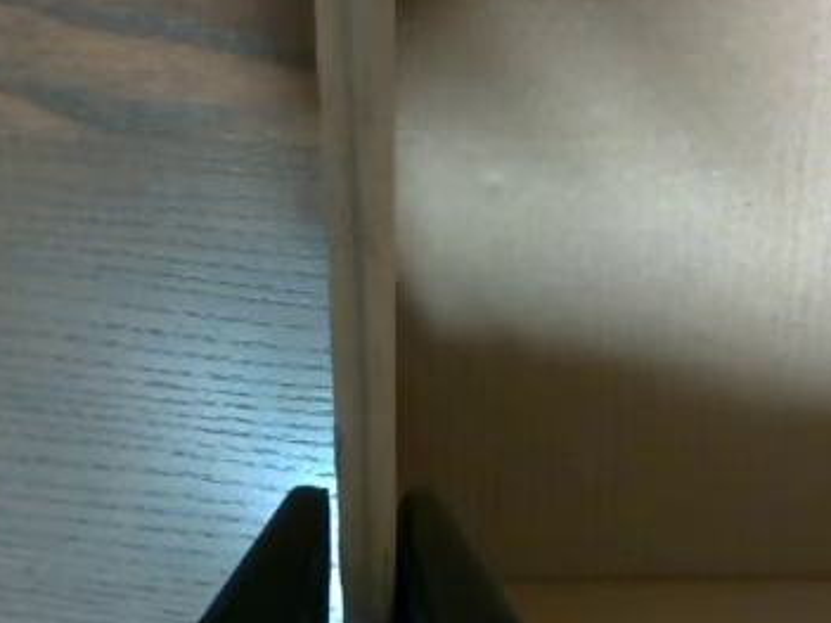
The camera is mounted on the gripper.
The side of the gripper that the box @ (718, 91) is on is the right.
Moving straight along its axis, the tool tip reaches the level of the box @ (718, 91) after 3.1 inches.
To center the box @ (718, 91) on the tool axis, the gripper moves 2.8 inches to the right and 1.4 inches up.
